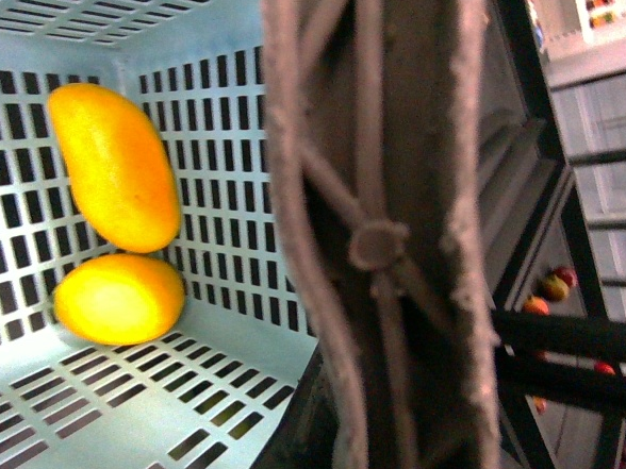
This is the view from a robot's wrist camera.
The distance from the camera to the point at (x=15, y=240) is 27.0 cm.
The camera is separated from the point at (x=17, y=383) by 26.3 cm.
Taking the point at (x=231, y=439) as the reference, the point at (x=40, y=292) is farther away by 5.3 cm.
